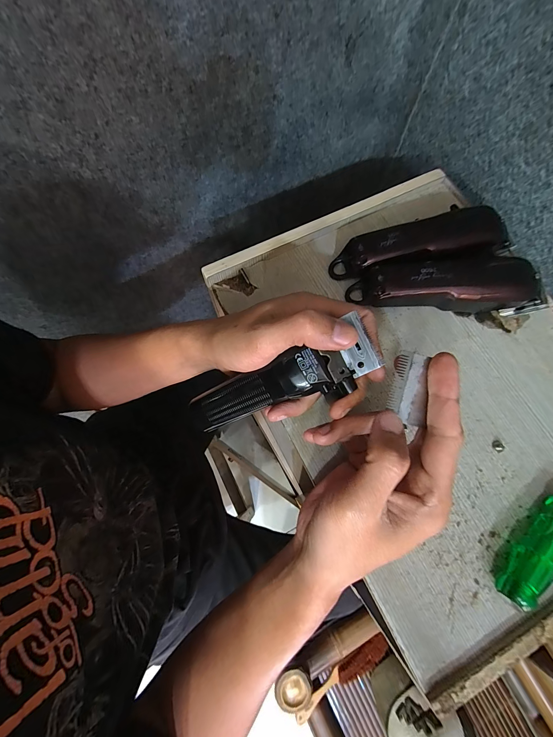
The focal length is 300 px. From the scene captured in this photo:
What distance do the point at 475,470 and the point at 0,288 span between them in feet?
1.963

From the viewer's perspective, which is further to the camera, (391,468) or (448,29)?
(448,29)

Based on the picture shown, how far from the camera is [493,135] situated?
1.092 feet

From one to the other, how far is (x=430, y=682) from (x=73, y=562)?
30.4 centimetres

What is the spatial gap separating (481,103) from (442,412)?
369 millimetres

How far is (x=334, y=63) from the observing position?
359 mm

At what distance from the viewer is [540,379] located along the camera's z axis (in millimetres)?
286

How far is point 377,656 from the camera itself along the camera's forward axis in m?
0.673

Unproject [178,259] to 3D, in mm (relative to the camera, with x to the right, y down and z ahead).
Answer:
(-168, -187, 518)

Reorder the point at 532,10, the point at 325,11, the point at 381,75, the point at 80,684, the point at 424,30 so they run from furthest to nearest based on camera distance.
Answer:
the point at 381,75 > the point at 424,30 > the point at 325,11 > the point at 532,10 > the point at 80,684

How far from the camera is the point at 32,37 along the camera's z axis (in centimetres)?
23.5

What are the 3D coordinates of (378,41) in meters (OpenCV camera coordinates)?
(0.122, -0.392, 0.361)

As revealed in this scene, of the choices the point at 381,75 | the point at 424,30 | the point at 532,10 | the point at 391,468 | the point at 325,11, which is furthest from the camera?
the point at 381,75

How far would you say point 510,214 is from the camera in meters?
0.349

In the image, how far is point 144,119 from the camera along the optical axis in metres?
0.315

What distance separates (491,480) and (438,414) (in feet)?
0.435

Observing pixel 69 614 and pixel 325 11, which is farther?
pixel 325 11

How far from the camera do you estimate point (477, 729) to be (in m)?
0.691

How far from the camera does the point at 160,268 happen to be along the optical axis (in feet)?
1.697

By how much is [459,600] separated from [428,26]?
579mm

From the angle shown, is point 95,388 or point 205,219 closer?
point 95,388

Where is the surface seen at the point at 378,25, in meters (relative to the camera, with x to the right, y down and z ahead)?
(0.117, -0.393, 0.345)

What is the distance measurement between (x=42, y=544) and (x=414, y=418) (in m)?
0.307
